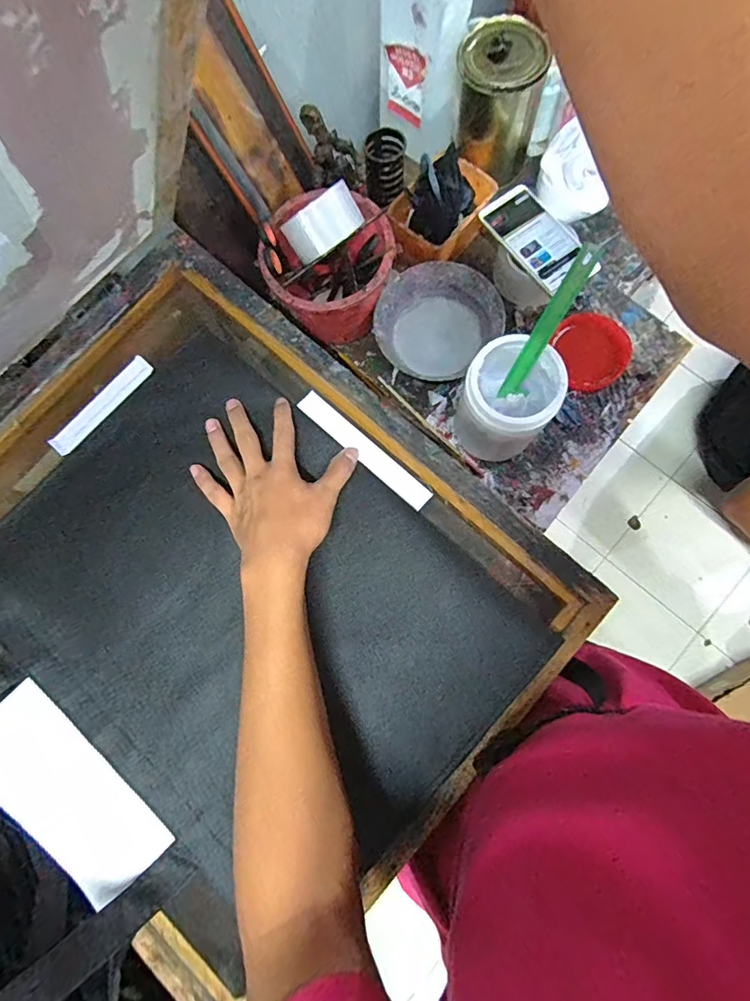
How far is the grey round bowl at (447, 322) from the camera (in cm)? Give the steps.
Endpoints: (372, 323), (506, 323)
Actual span: about 17.4 cm
Span in the image = 506 - 372 = 134 px
Focal length: about 480 px
Depth = focal length * actual span / span in the image = 480 * 17.4 / 134 = 62.3 cm
